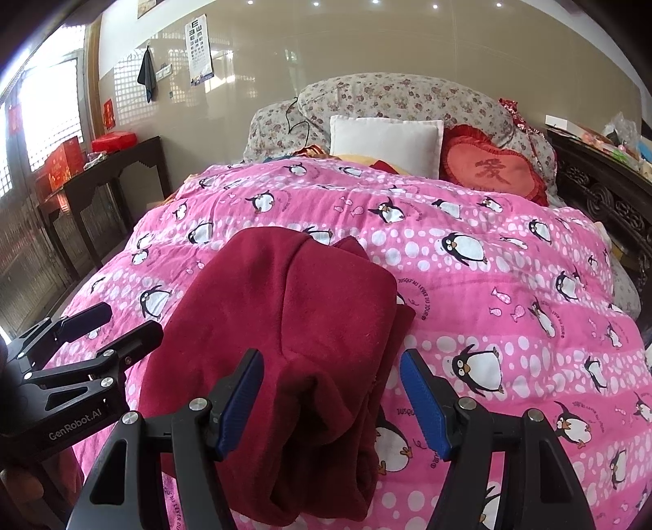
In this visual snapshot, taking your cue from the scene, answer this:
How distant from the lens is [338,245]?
0.28 metres

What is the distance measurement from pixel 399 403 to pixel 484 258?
18.3cm

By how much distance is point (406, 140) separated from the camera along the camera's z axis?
68.6 centimetres

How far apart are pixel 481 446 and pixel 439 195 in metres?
0.42

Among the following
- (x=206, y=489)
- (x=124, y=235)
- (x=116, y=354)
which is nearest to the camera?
(x=206, y=489)

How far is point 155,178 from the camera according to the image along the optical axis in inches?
57.64

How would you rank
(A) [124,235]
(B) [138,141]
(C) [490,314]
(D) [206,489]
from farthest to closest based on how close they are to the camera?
(A) [124,235] → (B) [138,141] → (C) [490,314] → (D) [206,489]

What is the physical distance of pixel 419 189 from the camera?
0.41 m

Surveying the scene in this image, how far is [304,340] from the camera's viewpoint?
0.552 ft

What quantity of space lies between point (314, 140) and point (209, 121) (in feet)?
2.87

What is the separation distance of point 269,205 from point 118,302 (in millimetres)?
267

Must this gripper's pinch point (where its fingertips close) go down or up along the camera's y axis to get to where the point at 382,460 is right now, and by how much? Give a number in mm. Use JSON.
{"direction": "down", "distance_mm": 83}

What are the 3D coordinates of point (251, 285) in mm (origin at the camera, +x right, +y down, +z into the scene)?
(-65, -4, 205)

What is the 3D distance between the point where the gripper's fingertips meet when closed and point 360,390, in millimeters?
33

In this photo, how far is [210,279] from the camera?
208mm

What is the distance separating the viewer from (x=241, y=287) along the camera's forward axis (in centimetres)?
20.4

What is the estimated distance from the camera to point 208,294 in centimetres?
19.9

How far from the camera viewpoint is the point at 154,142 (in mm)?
1214

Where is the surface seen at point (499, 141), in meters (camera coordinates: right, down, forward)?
(0.666, -0.574, 0.675)

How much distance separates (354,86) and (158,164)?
1457 millimetres

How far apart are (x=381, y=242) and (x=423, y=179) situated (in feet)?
1.09

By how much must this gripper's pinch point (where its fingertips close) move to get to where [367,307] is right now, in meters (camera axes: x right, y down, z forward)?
(0.028, -0.024, 0.052)

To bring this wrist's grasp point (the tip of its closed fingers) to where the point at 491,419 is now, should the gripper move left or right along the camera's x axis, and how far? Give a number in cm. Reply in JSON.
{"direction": "right", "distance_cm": 5.1}

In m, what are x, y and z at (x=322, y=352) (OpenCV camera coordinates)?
(-0.003, 0.040, 0.159)

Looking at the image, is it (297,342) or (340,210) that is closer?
(297,342)

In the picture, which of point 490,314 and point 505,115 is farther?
point 505,115

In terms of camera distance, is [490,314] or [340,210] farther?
[340,210]
